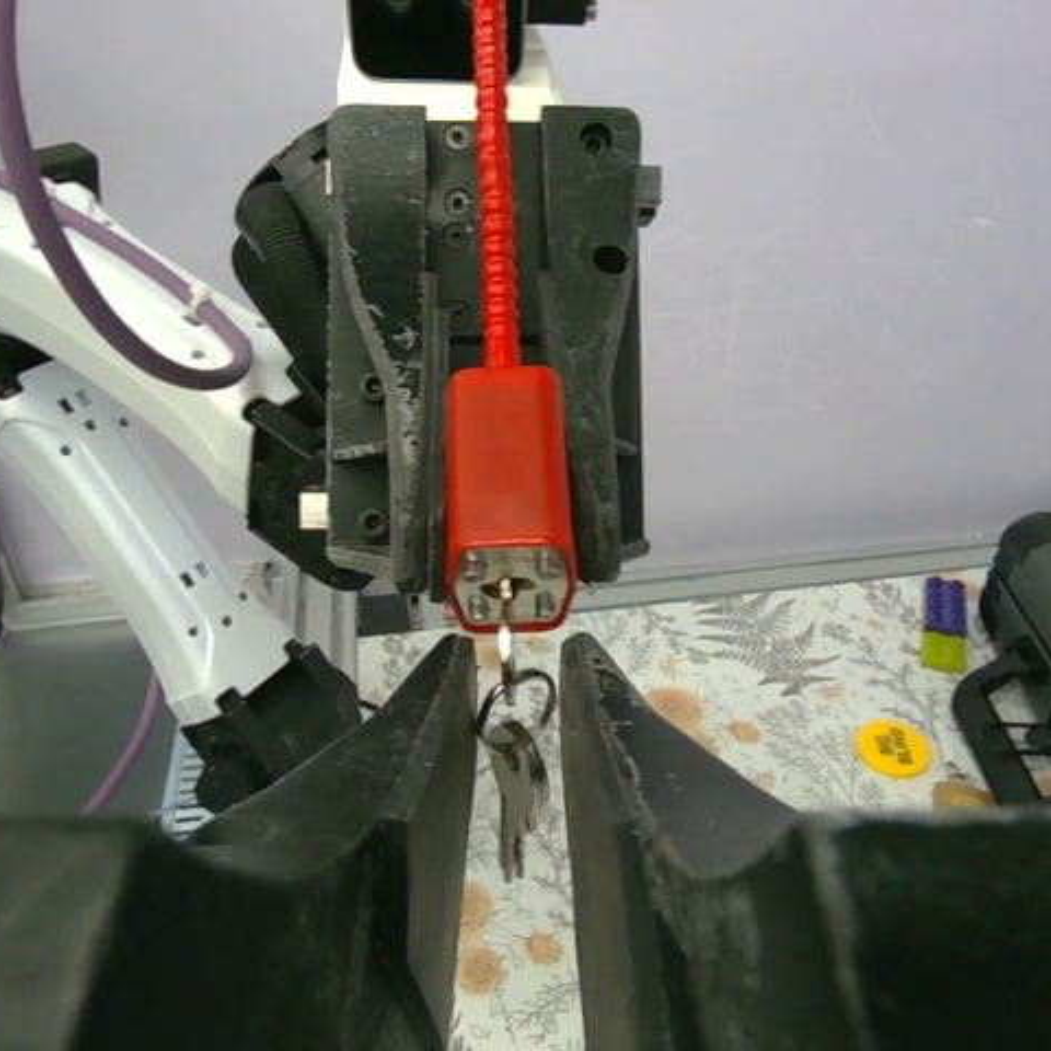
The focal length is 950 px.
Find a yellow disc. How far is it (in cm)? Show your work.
Pixel: (896, 745)
Opposite edges: (859, 748), (931, 748)
Apparent size = 931 - 859 = 72 px
Actual size ≈ 5.0 cm
Distance from the camera = focal length × actual size / apparent size = 950 × 5.0 / 72 = 66.0 cm
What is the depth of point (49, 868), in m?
0.03
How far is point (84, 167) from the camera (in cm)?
43.0
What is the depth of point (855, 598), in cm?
79.7
